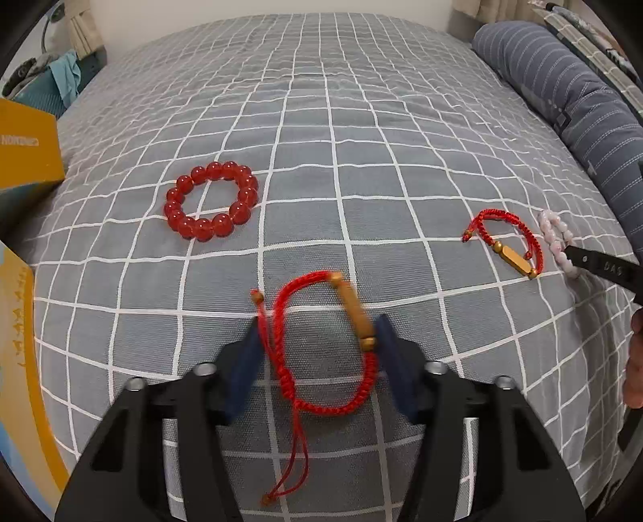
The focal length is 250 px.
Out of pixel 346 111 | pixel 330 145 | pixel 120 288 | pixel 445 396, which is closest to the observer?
pixel 445 396

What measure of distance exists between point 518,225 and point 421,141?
0.399 ft

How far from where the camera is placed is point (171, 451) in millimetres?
81

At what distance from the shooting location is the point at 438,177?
0.177 meters

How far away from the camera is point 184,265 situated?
13.3 centimetres

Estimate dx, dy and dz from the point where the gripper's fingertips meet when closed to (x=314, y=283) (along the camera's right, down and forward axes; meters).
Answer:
(-0.002, -0.025, -0.003)

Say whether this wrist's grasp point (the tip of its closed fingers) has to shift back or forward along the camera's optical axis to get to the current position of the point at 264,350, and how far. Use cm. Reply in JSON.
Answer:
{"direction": "back", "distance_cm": 2.4}

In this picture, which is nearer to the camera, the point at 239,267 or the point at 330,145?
the point at 239,267

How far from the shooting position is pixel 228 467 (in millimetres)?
82

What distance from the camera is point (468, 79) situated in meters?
0.385

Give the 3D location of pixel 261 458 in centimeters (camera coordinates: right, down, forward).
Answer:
(-2.7, 9.0, 8.6)

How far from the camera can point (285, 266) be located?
0.433ft

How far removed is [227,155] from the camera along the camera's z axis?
18.5 centimetres

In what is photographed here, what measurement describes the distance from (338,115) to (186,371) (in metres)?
0.260

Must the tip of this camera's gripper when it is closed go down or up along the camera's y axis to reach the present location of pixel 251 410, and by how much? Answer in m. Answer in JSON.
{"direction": "down", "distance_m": 0.033}

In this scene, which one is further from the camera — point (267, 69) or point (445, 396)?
point (267, 69)

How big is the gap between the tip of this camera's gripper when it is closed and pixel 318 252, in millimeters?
41

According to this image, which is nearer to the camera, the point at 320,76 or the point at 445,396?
the point at 445,396

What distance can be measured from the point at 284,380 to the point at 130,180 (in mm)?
220

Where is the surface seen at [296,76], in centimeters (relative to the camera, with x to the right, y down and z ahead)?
(-3.5, -28.5, 29.6)

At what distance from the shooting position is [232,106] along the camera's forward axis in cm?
24.0

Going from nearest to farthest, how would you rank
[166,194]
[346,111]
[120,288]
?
1. [120,288]
2. [166,194]
3. [346,111]

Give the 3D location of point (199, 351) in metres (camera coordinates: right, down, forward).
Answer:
(-0.060, 0.044, 0.108)

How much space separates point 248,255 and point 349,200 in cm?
7.4

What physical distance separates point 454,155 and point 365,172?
109 millimetres

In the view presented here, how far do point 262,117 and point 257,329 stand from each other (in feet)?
0.726

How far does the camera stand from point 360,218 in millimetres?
151
